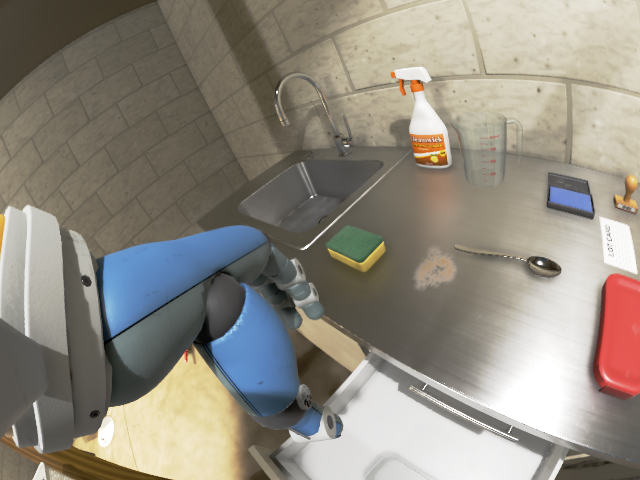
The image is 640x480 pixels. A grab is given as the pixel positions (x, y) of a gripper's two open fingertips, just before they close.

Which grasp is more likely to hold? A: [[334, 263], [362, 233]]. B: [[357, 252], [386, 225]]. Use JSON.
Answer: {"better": "A", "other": "finger_hits_object"}

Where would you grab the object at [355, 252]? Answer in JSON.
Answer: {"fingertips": [[344, 268], [386, 243]]}

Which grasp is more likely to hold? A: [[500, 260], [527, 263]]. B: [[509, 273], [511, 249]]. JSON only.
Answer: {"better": "B", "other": "too_narrow"}

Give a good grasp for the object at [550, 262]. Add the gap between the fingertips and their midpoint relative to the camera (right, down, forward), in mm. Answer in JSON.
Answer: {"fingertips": [[518, 275], [519, 253]], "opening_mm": 46, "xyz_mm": [302, 36, 290]}

